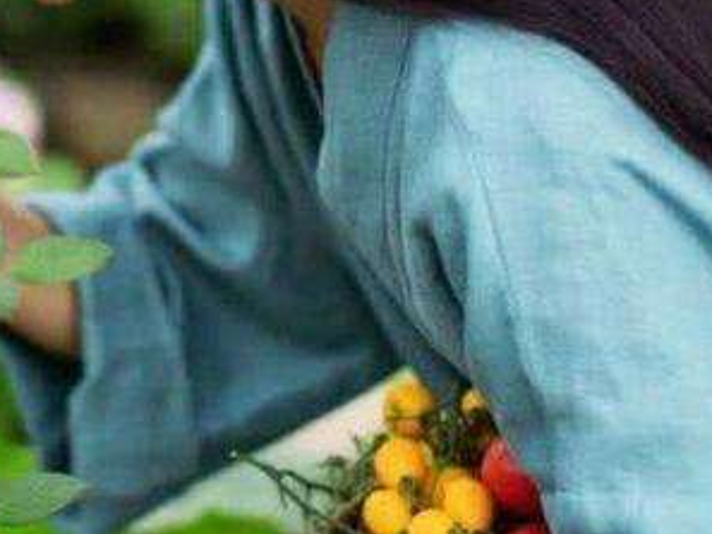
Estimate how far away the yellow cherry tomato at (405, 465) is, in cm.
177.1
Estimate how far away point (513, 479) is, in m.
1.73
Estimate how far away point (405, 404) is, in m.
1.81
